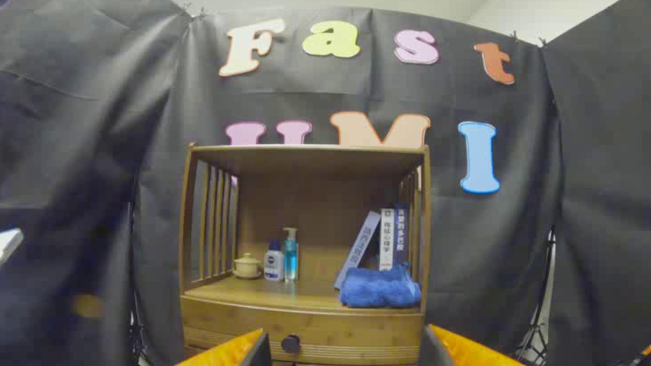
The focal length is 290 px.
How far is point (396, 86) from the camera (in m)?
1.00
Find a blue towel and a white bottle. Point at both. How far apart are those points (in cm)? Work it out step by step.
Blue towel: at (375, 288), depth ≈ 59.5 cm
White bottle: at (272, 261), depth ≈ 87.0 cm
Gap across the image ≈ 29.1 cm
Depth gap = 87.0 - 59.5 = 27.5 cm
Distance = √(gap across the image² + depth gap²) = √(29.1² + 27.5²) = 40.0 cm
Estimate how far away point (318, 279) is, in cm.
92.5
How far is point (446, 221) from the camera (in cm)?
98.7
